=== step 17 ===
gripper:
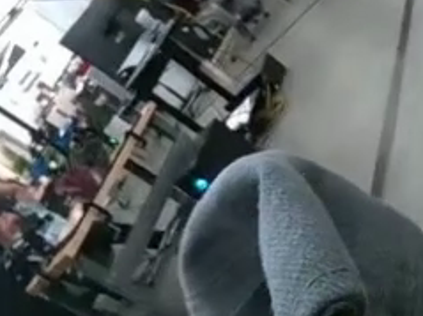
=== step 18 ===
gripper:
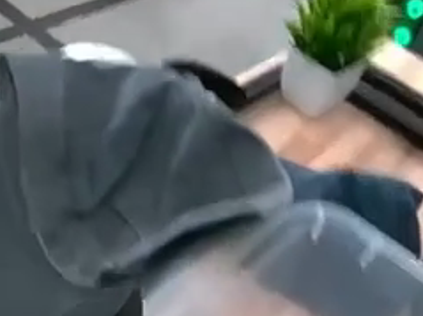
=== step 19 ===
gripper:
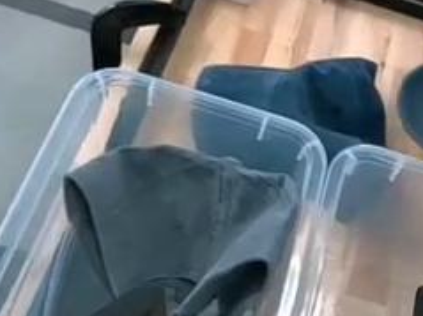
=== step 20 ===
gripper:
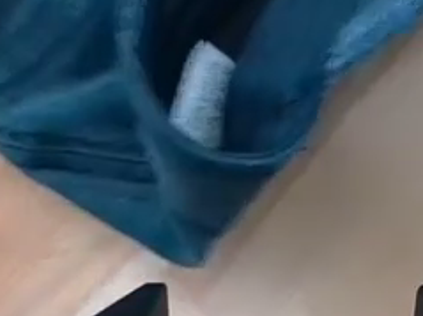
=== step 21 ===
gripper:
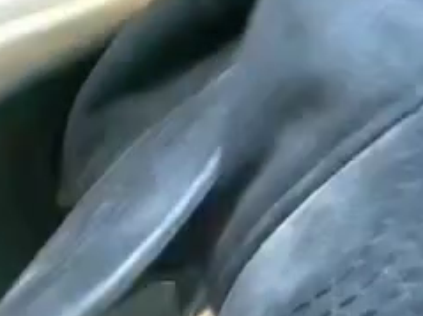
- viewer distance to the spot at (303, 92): 10 centimetres.
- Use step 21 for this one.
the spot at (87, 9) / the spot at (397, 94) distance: 23 centimetres.
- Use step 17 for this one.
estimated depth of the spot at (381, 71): 316 centimetres.
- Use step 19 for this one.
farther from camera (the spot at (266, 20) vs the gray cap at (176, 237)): The spot at (266, 20).
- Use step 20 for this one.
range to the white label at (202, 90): 16 centimetres.
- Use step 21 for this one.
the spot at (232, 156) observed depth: 11 centimetres.
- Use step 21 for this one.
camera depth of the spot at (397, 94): 9 centimetres.
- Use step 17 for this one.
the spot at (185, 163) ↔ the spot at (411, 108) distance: 147 centimetres.
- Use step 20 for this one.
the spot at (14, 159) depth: 19 centimetres.
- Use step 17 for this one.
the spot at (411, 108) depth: 265 centimetres.
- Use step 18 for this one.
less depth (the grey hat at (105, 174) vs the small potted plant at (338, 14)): The grey hat.
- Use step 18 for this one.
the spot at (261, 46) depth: 241 centimetres.
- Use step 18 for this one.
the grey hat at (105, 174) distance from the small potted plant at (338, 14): 32 centimetres.
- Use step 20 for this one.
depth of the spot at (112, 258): 20 centimetres.
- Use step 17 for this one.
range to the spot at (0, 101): 453 centimetres.
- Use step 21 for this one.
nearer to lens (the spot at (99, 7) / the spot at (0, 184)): The spot at (0, 184).
